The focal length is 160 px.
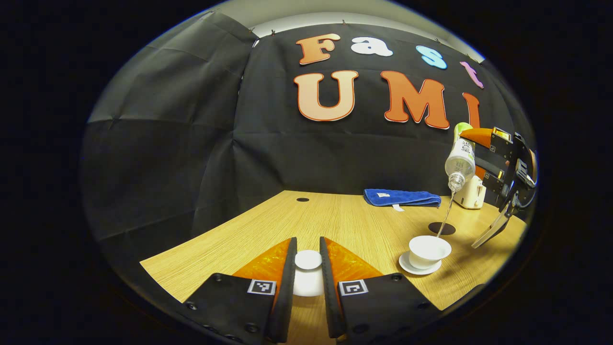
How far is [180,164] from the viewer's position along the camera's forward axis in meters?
0.409

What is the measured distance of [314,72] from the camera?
0.618 m

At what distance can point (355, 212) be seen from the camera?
54.2 centimetres

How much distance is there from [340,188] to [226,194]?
566 mm

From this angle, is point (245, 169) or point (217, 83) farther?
point (245, 169)

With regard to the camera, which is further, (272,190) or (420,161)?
(272,190)

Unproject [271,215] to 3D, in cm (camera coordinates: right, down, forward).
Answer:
(-11.9, 15.0, 48.2)

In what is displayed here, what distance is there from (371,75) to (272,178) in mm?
802

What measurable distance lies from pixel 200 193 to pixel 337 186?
2.071ft

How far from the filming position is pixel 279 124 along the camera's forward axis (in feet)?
2.351

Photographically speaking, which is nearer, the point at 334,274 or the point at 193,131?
the point at 334,274

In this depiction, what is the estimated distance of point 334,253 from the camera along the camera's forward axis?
0.112 m

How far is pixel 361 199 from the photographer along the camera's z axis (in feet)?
2.262

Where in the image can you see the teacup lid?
(308,260)

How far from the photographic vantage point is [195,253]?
0.207 m

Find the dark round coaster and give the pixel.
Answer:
(434, 227)

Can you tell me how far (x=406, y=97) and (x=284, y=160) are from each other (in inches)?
28.45

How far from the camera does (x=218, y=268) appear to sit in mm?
186

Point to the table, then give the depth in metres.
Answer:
[334, 220], 0.466 metres

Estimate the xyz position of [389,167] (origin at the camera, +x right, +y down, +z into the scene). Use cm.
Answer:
(39.4, -4.2, 66.4)
